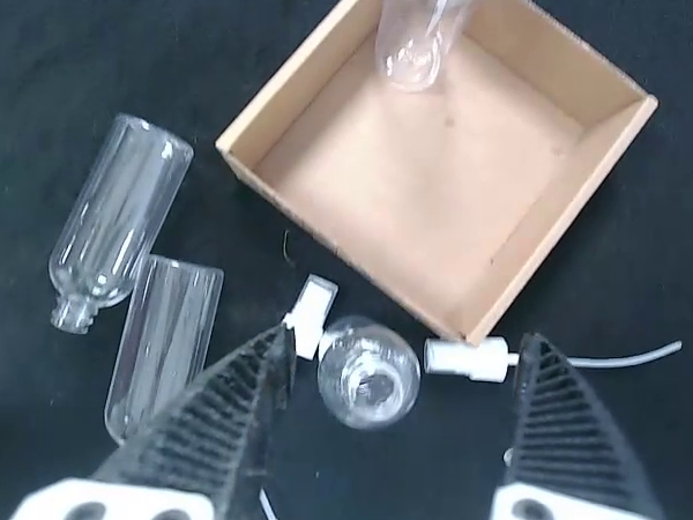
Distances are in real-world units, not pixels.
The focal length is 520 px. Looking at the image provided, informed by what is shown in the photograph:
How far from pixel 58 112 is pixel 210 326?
0.15 metres

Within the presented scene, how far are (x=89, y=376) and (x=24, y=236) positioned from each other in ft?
0.28

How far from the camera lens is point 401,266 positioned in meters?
0.29

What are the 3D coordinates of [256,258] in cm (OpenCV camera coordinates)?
(-5.0, -0.1, 29.1)

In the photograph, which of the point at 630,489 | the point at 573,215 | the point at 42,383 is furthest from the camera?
the point at 42,383

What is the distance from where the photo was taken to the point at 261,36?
296 millimetres

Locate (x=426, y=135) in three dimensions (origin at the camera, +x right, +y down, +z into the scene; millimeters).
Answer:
(45, -70, 295)

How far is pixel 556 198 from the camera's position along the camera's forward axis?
270 mm

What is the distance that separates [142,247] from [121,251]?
11mm

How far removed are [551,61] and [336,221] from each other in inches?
5.66

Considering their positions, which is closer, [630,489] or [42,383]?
[630,489]

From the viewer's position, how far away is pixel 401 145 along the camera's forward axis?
0.29 metres

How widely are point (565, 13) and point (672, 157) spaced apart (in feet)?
0.34

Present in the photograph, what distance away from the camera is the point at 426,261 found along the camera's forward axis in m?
0.29

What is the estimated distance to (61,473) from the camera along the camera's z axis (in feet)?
0.93

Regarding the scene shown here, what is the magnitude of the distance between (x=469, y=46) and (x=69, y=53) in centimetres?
22.4

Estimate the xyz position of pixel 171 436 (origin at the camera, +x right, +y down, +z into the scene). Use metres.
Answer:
(-0.031, 0.031, 0.092)

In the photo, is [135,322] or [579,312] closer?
[135,322]

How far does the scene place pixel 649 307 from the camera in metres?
0.30

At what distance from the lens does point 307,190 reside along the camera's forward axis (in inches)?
11.47

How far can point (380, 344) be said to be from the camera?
194 mm

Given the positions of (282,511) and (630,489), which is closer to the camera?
(630,489)

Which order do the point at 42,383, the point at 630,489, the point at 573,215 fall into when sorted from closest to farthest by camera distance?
the point at 630,489 < the point at 573,215 < the point at 42,383
